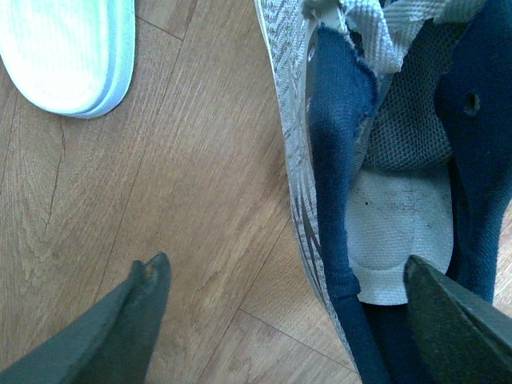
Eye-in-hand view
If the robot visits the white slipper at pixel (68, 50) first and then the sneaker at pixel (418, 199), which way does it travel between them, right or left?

Right

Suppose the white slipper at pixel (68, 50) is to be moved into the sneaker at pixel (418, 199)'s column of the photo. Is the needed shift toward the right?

Yes

